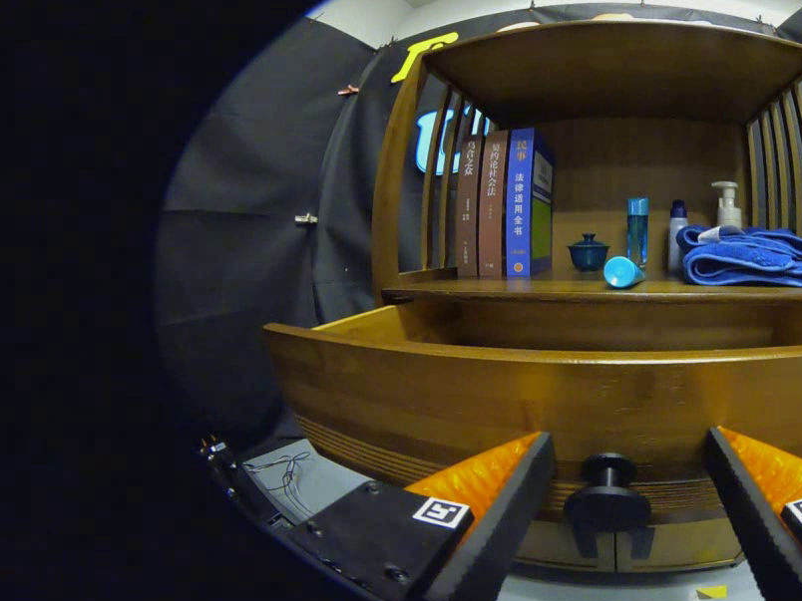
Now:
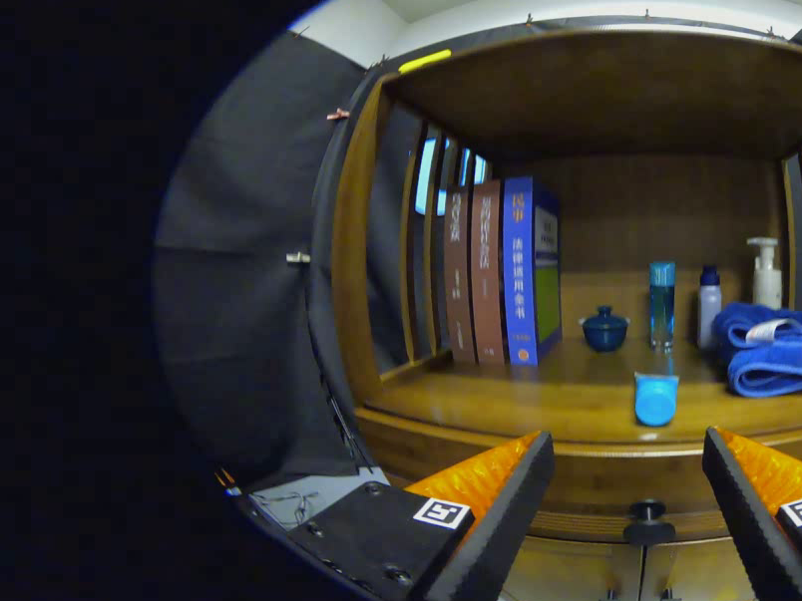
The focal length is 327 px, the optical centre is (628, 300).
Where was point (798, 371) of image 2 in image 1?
[740, 262]
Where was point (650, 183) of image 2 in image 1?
[632, 141]
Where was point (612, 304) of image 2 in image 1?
[596, 233]
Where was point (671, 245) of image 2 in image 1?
[649, 190]
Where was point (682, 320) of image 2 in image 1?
[656, 254]
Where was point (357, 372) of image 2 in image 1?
[384, 262]
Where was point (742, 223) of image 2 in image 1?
[711, 174]
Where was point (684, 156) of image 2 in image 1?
[662, 120]
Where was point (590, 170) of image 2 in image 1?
[581, 130]
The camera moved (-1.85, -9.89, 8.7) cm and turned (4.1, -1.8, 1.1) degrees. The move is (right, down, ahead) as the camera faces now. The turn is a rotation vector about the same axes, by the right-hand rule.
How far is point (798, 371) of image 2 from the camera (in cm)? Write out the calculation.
Match in image 1: (740, 262)
Lens distortion: too large to triangulate
Estimated depth ≈ 25.7 cm
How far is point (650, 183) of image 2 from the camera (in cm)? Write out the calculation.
Match in image 1: (632, 141)
Lens distortion: too large to triangulate
Estimated depth ≈ 53.5 cm
